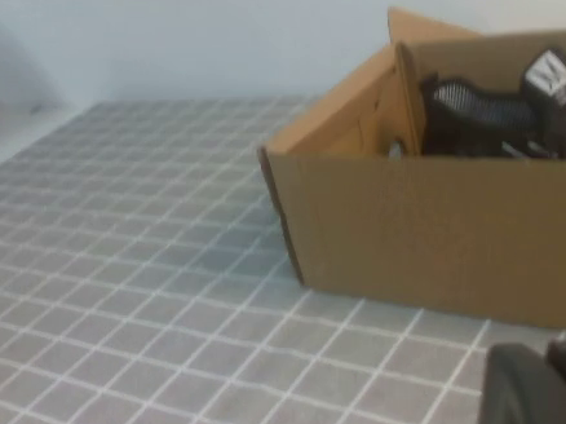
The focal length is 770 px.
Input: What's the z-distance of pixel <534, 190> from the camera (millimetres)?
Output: 456 millimetres
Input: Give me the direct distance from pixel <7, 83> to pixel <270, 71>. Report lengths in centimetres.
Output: 56.2 centimetres
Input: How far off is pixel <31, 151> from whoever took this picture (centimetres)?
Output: 113.8 centimetres
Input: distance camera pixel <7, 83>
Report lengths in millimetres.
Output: 1359 millimetres
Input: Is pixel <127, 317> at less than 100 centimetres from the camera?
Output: yes
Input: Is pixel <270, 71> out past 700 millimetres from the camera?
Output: yes
